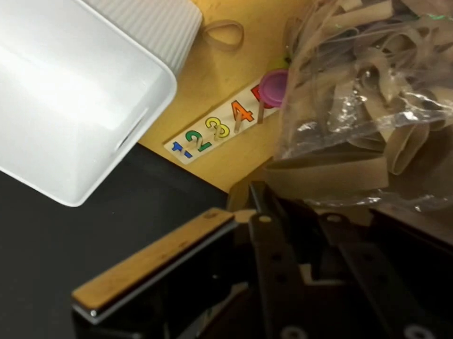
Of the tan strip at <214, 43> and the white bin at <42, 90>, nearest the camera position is the tan strip.
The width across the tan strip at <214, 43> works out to 0.051m.
